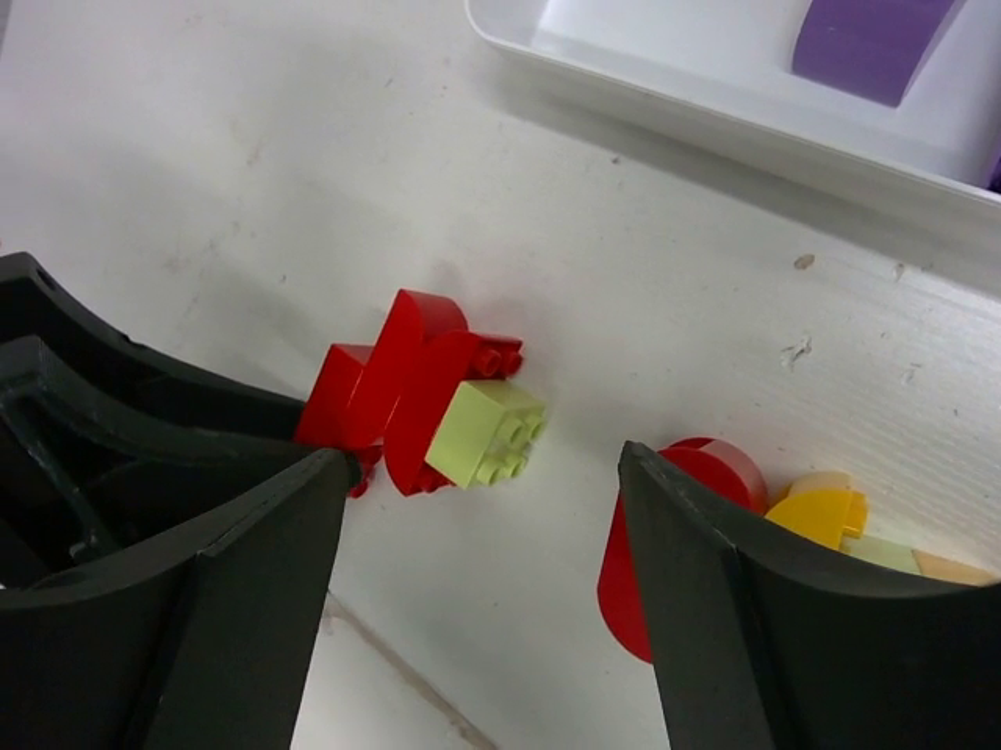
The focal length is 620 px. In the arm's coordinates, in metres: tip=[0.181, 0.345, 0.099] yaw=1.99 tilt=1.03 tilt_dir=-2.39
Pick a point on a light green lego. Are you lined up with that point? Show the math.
Light green lego: at (491, 425)
Where the gripper would land if it went straight down: (595, 446)
Offset right in the image ≈ -0.023 m
Offset up in the image ≈ 0.007 m
Image right, in the arm's axes = (cos(yaw), sin(yaw)) = (cos(1.99), sin(1.99)) = (-0.407, 0.913)
Image up, in the arm's axes = (-sin(yaw), cos(yaw)) = (-0.913, -0.407)
Move = offset right × image right + offset up × image up = -0.023 × (-0.407, 0.913) + 0.007 × (-0.913, -0.407) = (0.003, -0.024) m
Goal = tip + move = (0.181, 0.345) + (0.003, -0.024) = (0.184, 0.321) m
Distance to move = √(0.003² + (-0.024)²) = 0.024 m
Lined up (within 0.02 m)? 0.024 ≥ 0.02, so no
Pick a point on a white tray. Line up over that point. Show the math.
White tray: at (696, 71)
Where the gripper would land if it went straight down: (595, 446)
Offset right in the image ≈ 0.041 m
Offset up in the image ≈ 0.119 m
Image right, in the arm's axes = (cos(yaw), sin(yaw)) = (cos(1.99), sin(1.99)) = (-0.407, 0.913)
Image up, in the arm's axes = (-sin(yaw), cos(yaw)) = (-0.913, -0.407)
Move = offset right × image right + offset up × image up = 0.041 × (-0.407, 0.913) + 0.119 × (-0.913, -0.407) = (-0.125, -0.011) m
Goal = tip + move = (0.181, 0.345) + (-0.125, -0.011) = (0.056, 0.334) m
Distance to move = √((-0.125)² + (-0.011)²) = 0.125 m
Already lined up (within 0.02 m)? 0.125 ≥ 0.02, so no
